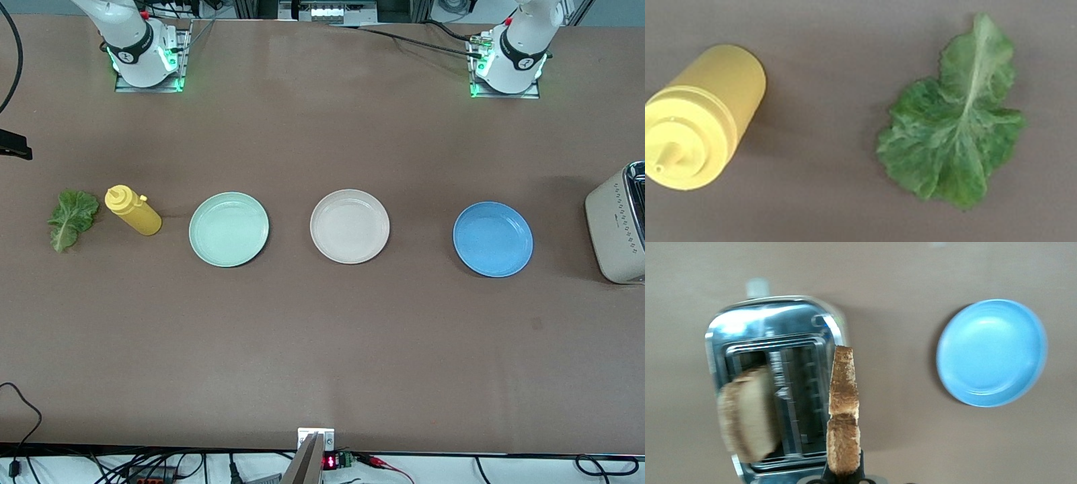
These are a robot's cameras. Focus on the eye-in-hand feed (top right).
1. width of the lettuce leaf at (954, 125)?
10.8 cm.
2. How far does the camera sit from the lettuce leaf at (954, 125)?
48.4 cm.
